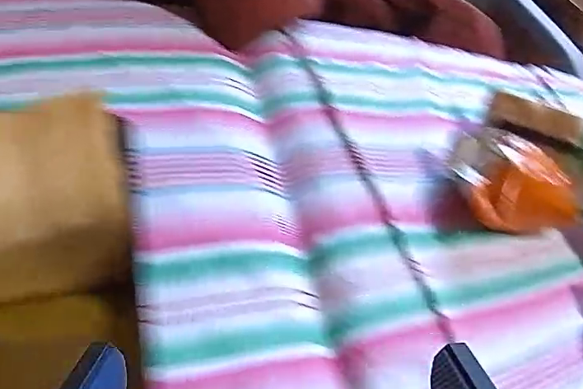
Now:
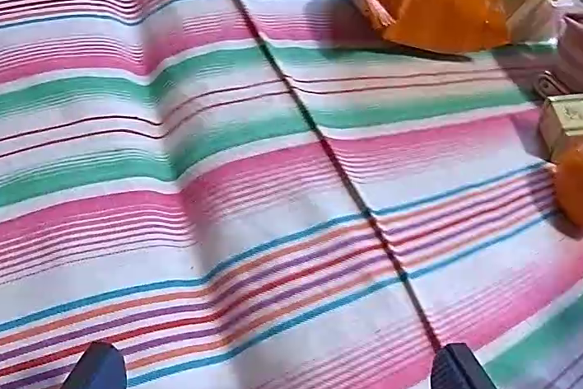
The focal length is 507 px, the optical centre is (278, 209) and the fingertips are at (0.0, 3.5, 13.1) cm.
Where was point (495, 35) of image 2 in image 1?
[566, 218]
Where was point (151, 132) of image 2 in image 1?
[313, 304]
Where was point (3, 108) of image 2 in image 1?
[192, 270]
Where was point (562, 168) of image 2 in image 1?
out of view
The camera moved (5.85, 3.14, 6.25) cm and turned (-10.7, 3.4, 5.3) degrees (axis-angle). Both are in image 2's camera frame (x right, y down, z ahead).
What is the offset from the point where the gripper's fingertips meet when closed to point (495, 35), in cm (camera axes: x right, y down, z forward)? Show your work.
Match in image 1: (566, 218)
Lens distortion: too large to triangulate
Depth ≈ 28.4 cm
Right of the camera ≈ 13.6 cm
Down from the camera ≈ -11.0 cm
Offset = (right, down, depth) - fingertips = (13.6, -11.0, 28.4) - (0.0, 3.5, 13.1) = (13.6, -14.5, 15.3) cm
Between the fingers? no
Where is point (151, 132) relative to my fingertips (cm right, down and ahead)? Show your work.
Match in image 1: (313, 304)
Lens distortion: small
Corrected for the turn = (313, 304) rotated by (10.7, -3.4, -5.3) degrees = (287, 206)
Shift in x = 287 - 151 = 136 px
Pixels from centre = 287 - 278 = 9 px
Depth = (focal length · move right - pixels from centre · move ahead) / shift = (507 · 5.85 - 9 · 6.25) / 136 = (2965.95 - 56.25) / 136 = 2909.7 / 136 = 21.4 cm
Right of the camera ≈ -5.5 cm
Down from the camera ≈ -3.4 cm
Offset = (right, down, depth) - fingertips = (-5.5, -3.4, 21.4) - (0.0, 3.5, 13.1) = (-5.5, -6.9, 8.3) cm
Between the fingers? no
